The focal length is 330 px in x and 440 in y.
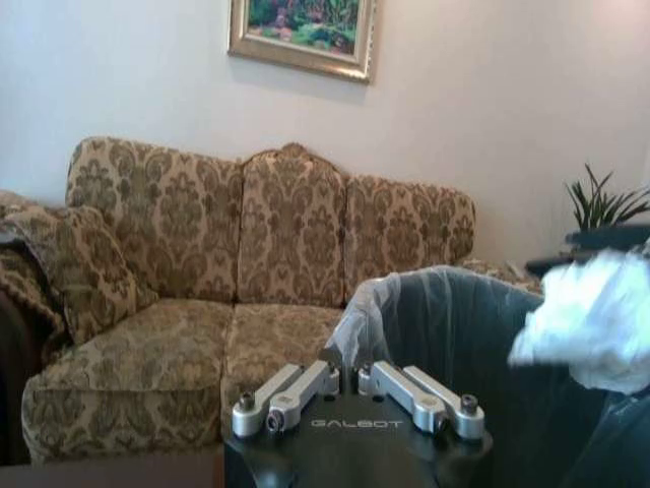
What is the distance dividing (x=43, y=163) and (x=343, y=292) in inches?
64.21

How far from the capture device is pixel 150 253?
1.510 meters

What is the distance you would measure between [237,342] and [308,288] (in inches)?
19.82

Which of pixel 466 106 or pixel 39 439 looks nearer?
pixel 39 439

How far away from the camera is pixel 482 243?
227.8 cm

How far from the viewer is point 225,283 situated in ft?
5.223

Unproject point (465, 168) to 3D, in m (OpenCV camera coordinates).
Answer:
(0.917, -0.390, 2.201)

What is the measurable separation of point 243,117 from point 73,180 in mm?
840

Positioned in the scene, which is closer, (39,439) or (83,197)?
(39,439)

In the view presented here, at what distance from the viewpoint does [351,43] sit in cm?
196.1

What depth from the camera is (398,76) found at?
2043 mm

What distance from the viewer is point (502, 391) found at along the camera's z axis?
28.0 cm

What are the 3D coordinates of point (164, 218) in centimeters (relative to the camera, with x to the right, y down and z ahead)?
(-76.3, -9.8, 153.4)

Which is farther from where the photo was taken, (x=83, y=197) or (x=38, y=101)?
(x=38, y=101)

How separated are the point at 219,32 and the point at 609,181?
9.266 feet

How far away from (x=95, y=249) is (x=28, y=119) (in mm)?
938

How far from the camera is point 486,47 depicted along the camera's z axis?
2132mm

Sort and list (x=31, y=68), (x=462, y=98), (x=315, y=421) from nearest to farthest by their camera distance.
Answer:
(x=315, y=421), (x=31, y=68), (x=462, y=98)

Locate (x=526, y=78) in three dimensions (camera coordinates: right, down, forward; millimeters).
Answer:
(1337, -845, 2212)

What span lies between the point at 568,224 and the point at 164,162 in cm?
260.9

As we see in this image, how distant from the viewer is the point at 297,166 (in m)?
1.726

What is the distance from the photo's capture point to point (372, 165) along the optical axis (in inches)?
81.50

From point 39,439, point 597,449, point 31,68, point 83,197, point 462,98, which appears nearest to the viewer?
point 597,449
